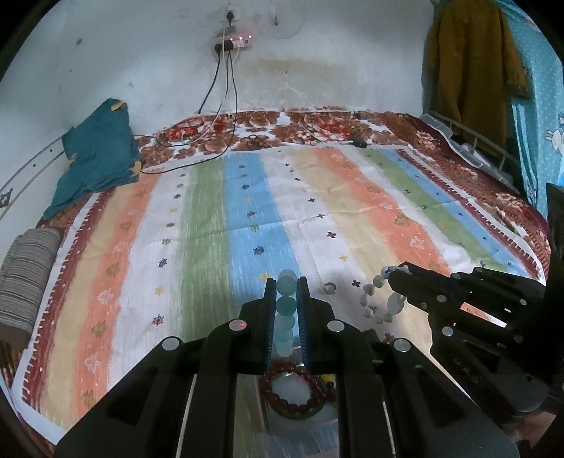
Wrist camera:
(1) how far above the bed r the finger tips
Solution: The tips are 178 millimeters up.
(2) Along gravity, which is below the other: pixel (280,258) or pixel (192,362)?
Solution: Pixel (280,258) is lower.
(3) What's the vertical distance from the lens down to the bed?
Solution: It's 293 millimeters up.
